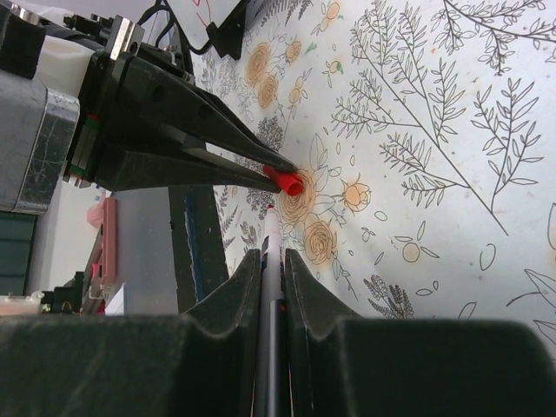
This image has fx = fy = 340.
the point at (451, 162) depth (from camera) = 0.148 m
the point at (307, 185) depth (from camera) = 0.227 m
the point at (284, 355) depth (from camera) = 0.094 m
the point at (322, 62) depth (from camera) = 0.232 m
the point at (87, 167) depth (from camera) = 0.153 m
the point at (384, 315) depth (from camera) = 0.166 m
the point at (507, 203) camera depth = 0.128 m
